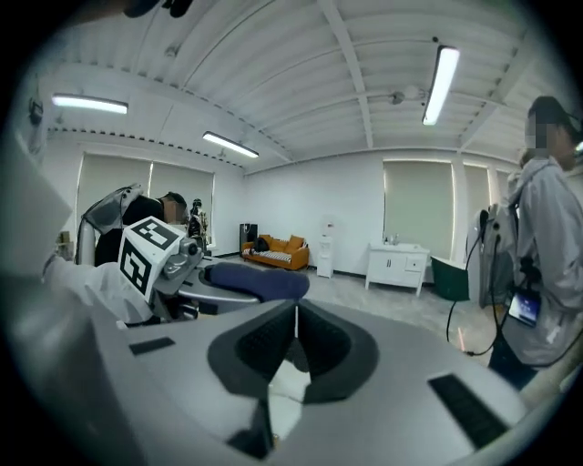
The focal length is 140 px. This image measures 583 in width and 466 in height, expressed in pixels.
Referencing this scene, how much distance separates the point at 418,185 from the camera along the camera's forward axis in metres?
2.126

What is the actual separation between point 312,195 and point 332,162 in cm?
88.4

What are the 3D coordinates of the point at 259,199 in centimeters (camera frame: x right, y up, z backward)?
(-111.2, 100.8, -400.6)

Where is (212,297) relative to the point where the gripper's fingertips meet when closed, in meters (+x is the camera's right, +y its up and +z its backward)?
(-0.088, -0.020, -0.028)

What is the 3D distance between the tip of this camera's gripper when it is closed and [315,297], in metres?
2.170

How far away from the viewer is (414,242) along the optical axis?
2.247 meters

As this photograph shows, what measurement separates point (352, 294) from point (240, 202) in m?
4.077

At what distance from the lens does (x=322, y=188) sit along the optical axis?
3051 mm

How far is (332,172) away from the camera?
292.0cm

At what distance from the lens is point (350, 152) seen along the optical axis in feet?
8.224

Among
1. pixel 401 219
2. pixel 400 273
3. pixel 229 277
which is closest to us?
pixel 229 277

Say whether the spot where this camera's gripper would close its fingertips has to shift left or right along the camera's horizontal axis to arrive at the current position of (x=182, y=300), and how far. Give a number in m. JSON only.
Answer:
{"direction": "left", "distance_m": 0.131}

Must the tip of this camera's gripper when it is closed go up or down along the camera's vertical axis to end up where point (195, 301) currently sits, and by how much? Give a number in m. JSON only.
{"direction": "down", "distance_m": 0.028}

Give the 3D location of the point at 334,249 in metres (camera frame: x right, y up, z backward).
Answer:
(0.864, -0.374, -2.991)

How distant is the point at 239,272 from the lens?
6.73 inches

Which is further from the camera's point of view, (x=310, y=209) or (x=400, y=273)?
(x=310, y=209)

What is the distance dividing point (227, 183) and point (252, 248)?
7.401ft

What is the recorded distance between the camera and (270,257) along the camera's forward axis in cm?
311.9

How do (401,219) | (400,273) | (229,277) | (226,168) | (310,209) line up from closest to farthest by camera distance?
(229,277), (400,273), (401,219), (310,209), (226,168)

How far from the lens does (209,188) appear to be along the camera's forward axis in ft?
11.765

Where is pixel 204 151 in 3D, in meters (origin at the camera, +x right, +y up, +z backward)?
(-2.338, 2.089, -2.829)

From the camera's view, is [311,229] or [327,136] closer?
[327,136]

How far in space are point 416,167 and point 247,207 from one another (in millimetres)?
4593

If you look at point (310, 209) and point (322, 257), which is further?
point (310, 209)

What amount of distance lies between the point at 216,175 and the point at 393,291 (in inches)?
204.55

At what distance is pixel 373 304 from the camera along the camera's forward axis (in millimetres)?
1740

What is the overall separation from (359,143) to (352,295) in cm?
293.2
